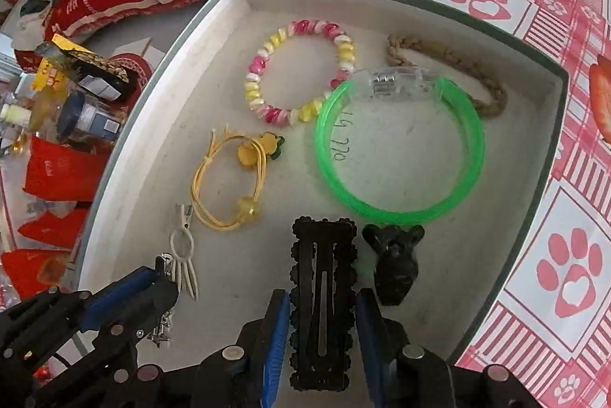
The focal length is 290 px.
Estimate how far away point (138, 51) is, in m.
0.758
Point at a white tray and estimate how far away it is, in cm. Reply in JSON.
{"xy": [538, 132], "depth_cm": 9.9}
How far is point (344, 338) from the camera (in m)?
0.122
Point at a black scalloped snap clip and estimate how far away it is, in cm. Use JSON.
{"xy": [324, 304], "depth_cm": 12.4}
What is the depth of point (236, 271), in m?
0.146
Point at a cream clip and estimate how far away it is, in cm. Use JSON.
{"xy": [184, 253], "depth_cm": 15.5}
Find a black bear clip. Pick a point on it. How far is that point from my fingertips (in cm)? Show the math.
Where the fingertips would meet: pixel (323, 305), depth: about 12.9 cm
Black bear clip: pixel (393, 262), depth: about 11.3 cm
Ahead = object depth - fingertip depth = 11.3 - 12.9 = -1.6 cm
Right of the fingertips: about 2.8 cm
Down from the fingertips: about -2.2 cm
Total distance = sqrt(ahead^2 + right^2 + down^2) = sqrt((-1.6)^2 + 2.8^2 + (-2.2)^2) = 3.9 cm
